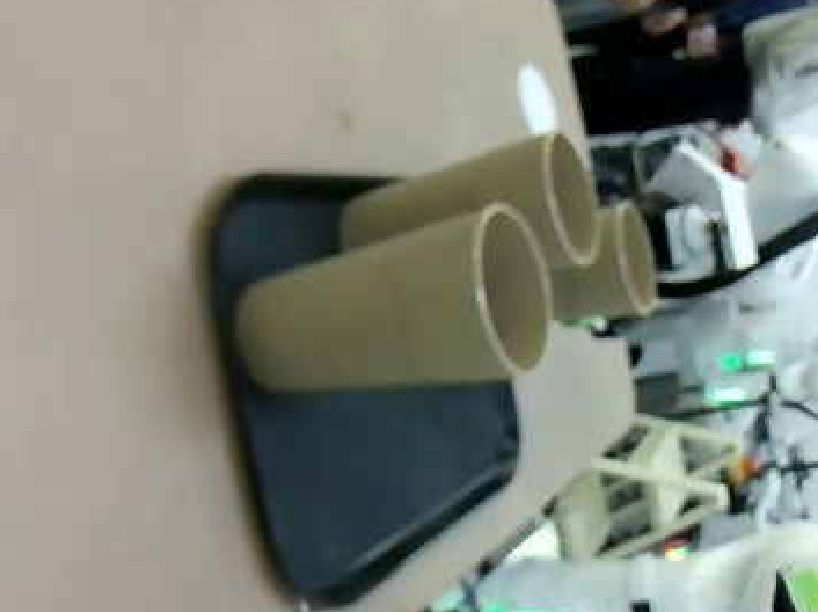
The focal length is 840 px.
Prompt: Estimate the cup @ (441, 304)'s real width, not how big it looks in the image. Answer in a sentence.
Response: I'd estimate 7.3 centimetres.

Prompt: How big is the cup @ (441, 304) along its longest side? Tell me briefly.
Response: 17.3 centimetres.

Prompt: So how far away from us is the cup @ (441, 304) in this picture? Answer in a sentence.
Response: It's about 38.9 centimetres away.

